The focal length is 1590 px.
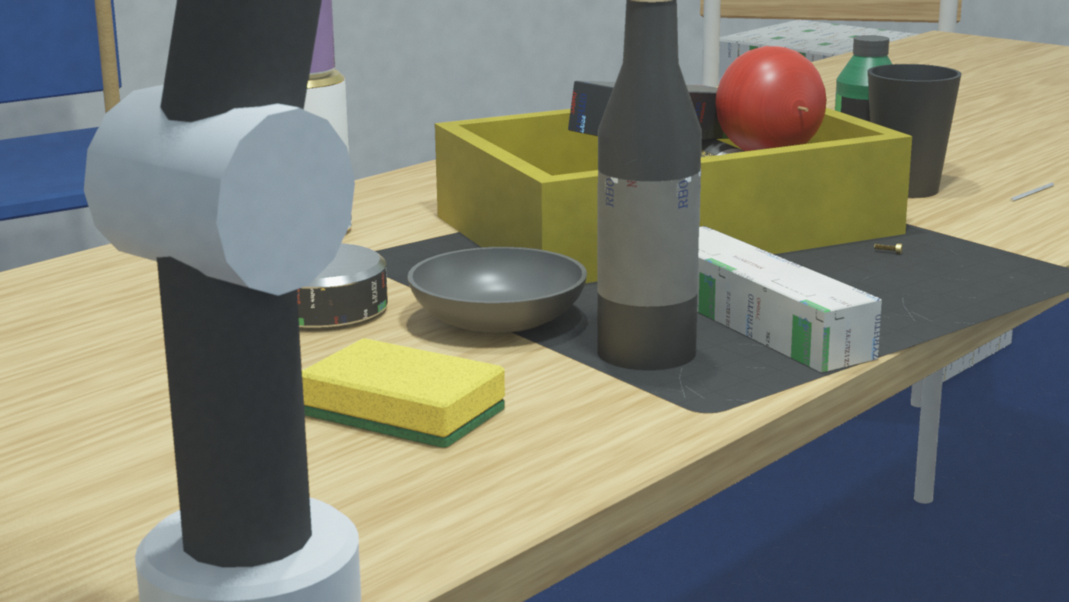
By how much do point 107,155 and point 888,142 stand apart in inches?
27.64

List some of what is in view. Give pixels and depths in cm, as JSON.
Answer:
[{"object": "bolt", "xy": [889, 247], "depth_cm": 114.8}, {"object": "sponge", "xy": [404, 392], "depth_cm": 84.4}]

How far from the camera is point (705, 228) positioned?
1.079 metres

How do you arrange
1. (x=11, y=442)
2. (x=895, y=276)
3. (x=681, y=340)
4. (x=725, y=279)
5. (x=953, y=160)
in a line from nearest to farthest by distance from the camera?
(x=11, y=442)
(x=681, y=340)
(x=725, y=279)
(x=895, y=276)
(x=953, y=160)

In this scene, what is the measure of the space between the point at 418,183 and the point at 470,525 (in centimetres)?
63.4

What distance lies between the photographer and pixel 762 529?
2.345 meters

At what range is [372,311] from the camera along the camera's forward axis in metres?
1.020

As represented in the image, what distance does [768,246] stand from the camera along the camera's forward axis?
114.8cm

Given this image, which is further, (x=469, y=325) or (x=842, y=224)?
(x=842, y=224)

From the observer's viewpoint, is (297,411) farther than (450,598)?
No

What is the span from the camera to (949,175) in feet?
4.459

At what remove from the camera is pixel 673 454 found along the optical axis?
0.828 metres

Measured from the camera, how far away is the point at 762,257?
101.6 cm

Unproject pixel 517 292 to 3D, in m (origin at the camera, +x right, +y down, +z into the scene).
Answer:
(-0.011, -0.006, 1.055)

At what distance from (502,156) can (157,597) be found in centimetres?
55.0

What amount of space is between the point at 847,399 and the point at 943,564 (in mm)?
1399

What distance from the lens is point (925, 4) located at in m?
2.563

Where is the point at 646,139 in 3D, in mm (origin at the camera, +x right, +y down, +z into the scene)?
(63, -91, 894)
